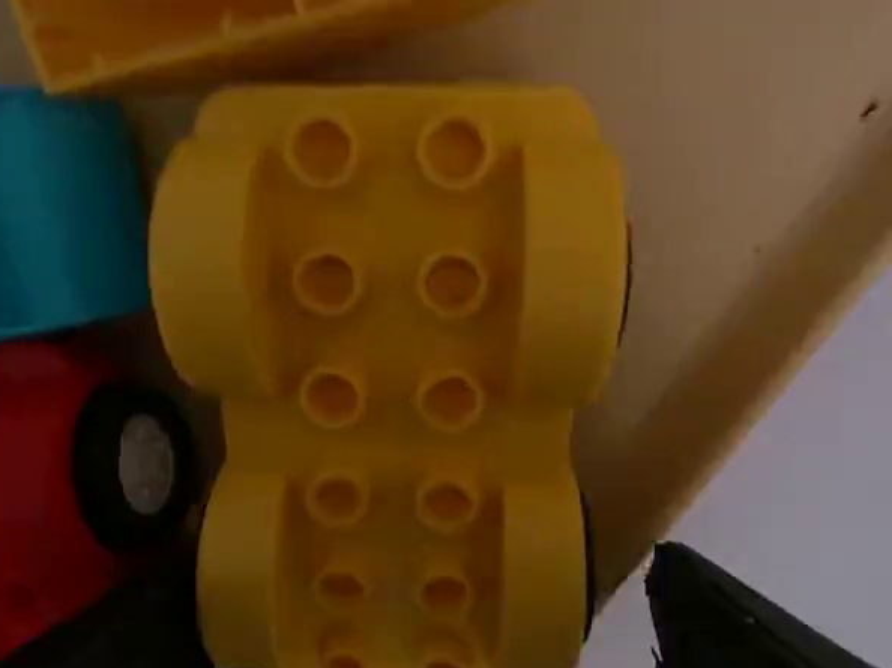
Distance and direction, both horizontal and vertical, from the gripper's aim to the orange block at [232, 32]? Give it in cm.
Left by 2.4 cm, then up by 7.8 cm
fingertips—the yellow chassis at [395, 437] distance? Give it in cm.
2.9 cm
